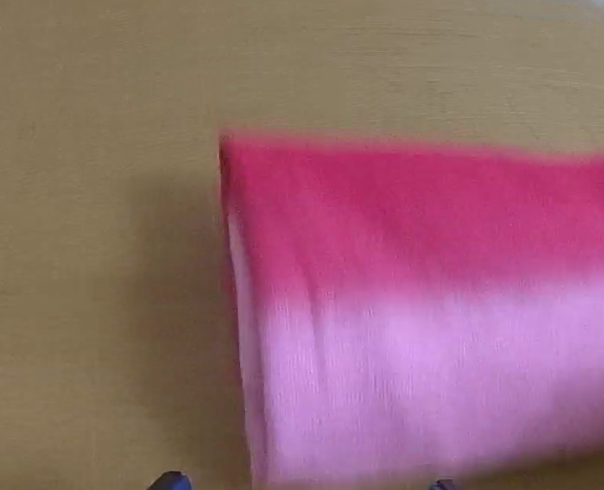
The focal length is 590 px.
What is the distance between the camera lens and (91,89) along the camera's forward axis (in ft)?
1.25

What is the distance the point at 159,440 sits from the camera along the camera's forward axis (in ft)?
0.70

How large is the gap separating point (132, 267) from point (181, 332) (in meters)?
0.04

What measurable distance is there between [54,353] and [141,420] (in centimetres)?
5.0

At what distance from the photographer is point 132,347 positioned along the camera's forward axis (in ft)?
0.78

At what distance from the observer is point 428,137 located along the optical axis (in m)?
0.39

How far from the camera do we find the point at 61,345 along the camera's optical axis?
234mm

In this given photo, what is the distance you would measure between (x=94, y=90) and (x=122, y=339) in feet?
0.69

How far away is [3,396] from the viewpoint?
213mm

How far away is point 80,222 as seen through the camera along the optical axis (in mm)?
286

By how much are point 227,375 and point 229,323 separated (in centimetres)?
2.7

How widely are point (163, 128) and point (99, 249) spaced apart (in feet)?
0.36

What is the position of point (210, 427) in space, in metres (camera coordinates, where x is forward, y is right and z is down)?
(0.222, -0.036, 0.071)

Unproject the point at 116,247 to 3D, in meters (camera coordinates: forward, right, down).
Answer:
(0.277, -0.090, 0.000)

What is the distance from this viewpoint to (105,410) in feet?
0.71

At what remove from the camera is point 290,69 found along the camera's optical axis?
42.4 cm

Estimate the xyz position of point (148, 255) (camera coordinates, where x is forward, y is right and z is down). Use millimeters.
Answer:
(276, -74, 4)
